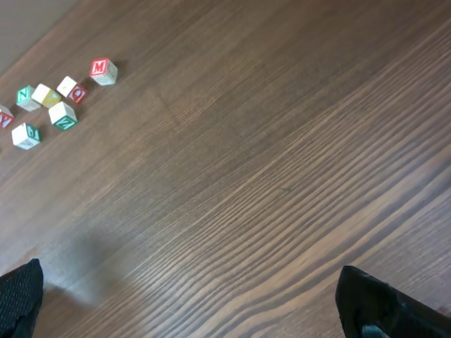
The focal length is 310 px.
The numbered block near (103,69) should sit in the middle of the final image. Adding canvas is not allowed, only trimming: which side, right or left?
Right.
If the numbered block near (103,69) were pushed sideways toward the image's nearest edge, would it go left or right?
Left.
